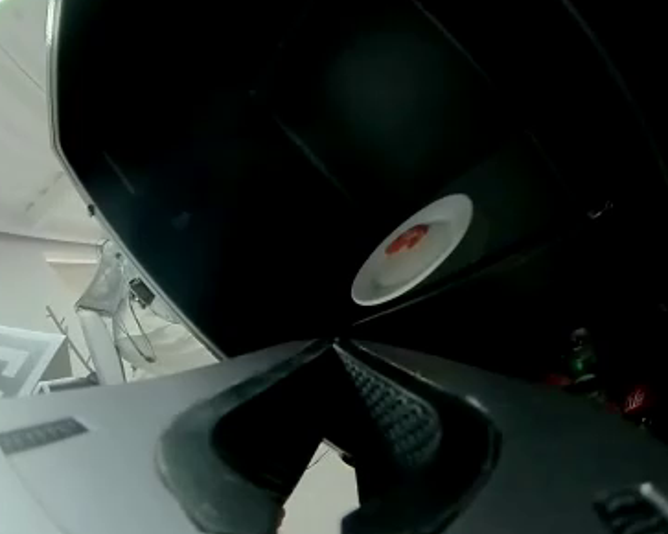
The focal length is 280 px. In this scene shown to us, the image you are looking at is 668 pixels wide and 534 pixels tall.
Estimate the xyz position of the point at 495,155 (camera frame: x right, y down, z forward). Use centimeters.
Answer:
(20.8, -13.3, 30.4)

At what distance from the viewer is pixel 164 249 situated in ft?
0.81

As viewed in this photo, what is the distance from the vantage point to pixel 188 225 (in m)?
0.27

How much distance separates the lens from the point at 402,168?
36.7 cm

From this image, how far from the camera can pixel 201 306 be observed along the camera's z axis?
0.837 ft

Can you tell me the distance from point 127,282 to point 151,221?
3.234ft

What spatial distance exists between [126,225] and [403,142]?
1.124ft

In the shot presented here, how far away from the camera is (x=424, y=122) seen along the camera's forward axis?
31.6 cm

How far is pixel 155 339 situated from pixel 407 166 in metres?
1.14

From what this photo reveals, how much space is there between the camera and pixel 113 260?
3.155ft

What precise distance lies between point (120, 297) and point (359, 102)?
3.766 feet

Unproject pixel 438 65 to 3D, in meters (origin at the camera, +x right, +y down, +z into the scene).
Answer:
(0.129, -0.234, 0.264)

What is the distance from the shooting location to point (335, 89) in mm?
331

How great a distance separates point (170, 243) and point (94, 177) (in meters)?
0.10

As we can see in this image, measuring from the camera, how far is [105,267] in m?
0.95

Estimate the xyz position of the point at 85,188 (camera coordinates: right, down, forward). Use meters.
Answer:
(-0.239, -0.063, 0.206)

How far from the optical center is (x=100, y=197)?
0.21 metres
